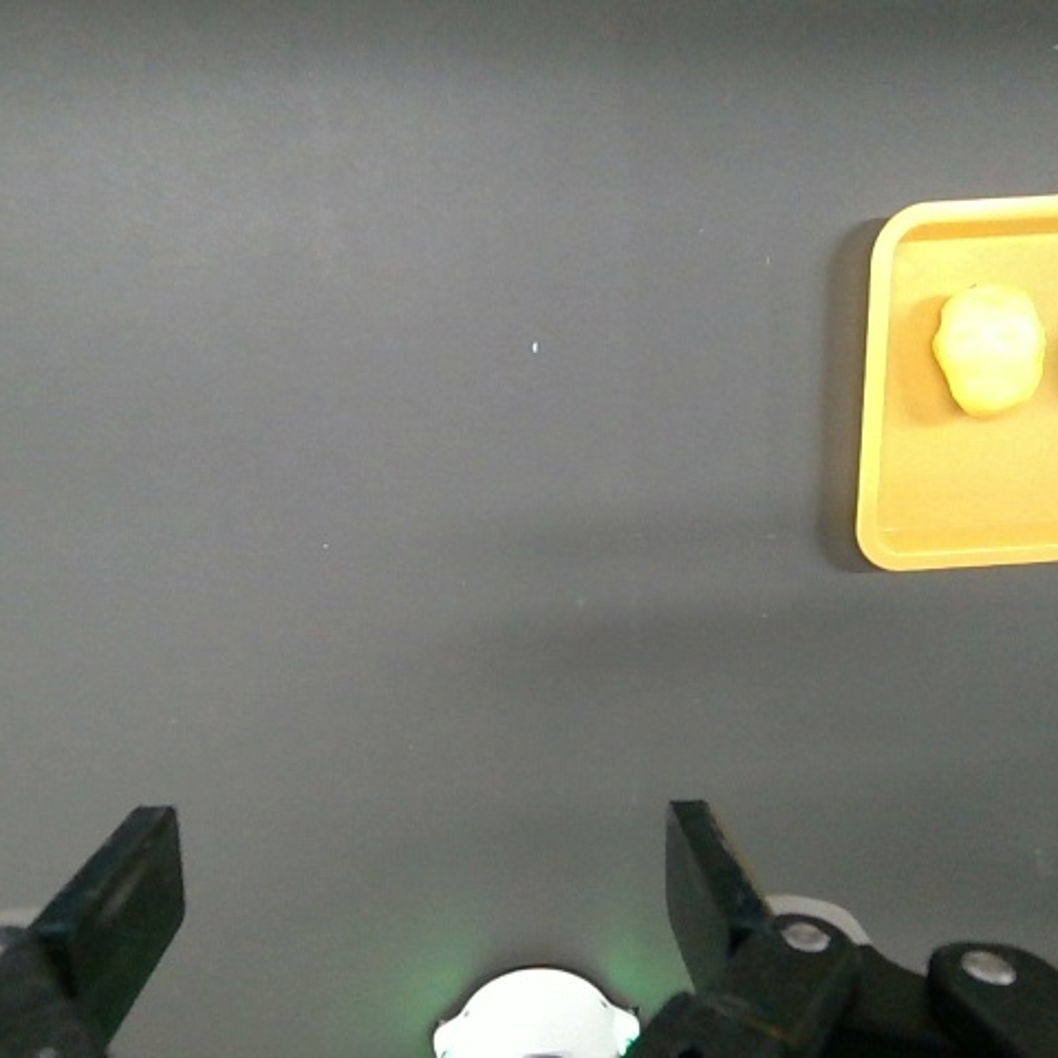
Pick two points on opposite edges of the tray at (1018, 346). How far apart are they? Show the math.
True size ≈ 26.3 cm
Edges: (1018, 199), (1018, 560)
Apparent size = 560 - 199 = 361 px
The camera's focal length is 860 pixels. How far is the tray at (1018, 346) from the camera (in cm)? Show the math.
Depth = focal length * true size / apparent size = 860 * 26.3 / 361 = 62.7 cm
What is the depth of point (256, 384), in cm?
63.2
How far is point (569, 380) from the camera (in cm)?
63.5
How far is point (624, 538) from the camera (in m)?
0.67
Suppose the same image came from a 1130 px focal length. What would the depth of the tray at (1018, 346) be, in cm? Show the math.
Depth = focal length * true size / apparent size = 1130 * 26.3 / 361 = 82.3 cm
